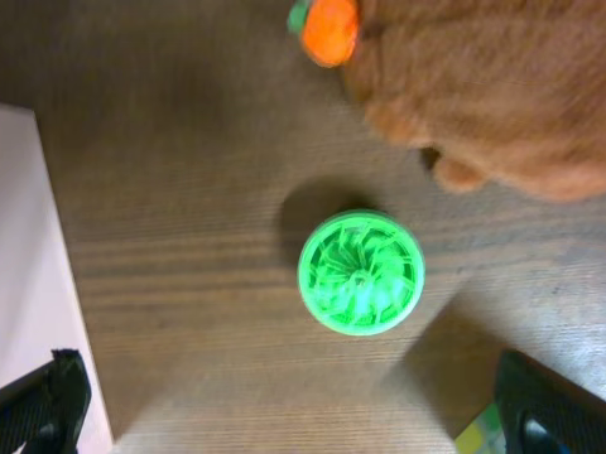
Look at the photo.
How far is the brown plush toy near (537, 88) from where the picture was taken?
10.8 cm.
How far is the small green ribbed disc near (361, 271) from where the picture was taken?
17.0 cm.
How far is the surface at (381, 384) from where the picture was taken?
20.3 cm.
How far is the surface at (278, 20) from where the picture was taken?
18.7 cm.
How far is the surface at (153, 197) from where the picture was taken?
20.2 cm.
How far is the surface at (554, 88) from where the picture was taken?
10.6 cm.
